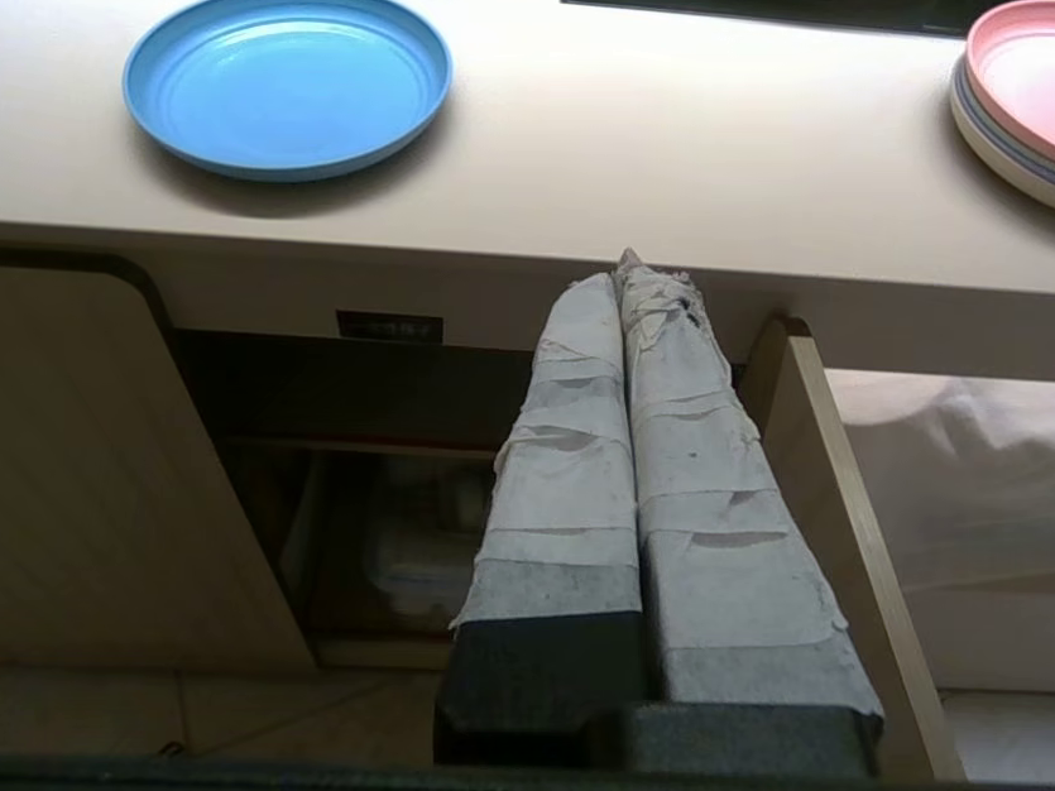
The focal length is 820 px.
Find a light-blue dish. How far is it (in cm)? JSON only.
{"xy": [288, 78], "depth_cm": 54.1}
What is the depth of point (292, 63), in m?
0.551
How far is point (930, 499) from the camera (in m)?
0.873
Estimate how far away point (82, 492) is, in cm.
69.2
